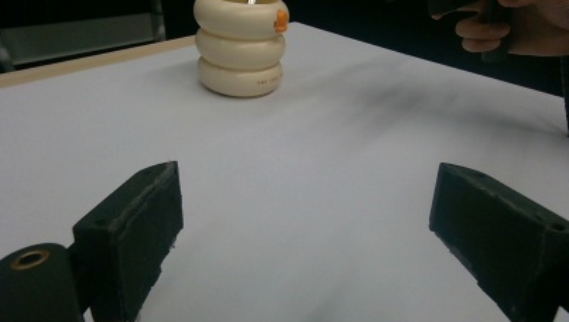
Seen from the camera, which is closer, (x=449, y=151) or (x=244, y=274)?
(x=244, y=274)

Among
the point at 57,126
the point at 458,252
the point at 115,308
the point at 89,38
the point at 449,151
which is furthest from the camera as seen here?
the point at 89,38

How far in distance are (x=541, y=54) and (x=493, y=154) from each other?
0.431 ft

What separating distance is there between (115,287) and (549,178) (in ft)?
1.226

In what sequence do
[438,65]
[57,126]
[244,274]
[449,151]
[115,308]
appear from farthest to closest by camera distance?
1. [438,65]
2. [449,151]
3. [57,126]
4. [244,274]
5. [115,308]

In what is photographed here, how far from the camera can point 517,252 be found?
69mm

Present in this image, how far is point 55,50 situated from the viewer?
55.55 inches

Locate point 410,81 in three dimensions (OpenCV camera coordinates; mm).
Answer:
(185, -117, 452)

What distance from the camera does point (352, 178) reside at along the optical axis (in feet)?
0.862

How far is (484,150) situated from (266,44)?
0.256m

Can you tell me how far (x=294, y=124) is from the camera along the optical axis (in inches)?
12.61

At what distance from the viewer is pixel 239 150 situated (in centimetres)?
27.5

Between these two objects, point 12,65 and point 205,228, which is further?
point 12,65

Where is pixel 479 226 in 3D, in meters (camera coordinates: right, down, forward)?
(0.050, 0.017, 0.079)

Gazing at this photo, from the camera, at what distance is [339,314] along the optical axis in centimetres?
16.9

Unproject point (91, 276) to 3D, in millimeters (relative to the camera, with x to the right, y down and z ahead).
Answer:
(-42, 25, 65)

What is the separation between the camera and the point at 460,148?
320mm

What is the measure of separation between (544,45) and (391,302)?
0.338 m

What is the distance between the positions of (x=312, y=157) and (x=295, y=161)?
0.018 metres

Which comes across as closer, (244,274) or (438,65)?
(244,274)

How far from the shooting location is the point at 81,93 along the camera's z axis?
32.0 centimetres

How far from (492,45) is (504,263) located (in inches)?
14.01

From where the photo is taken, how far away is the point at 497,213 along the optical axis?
0.242 ft
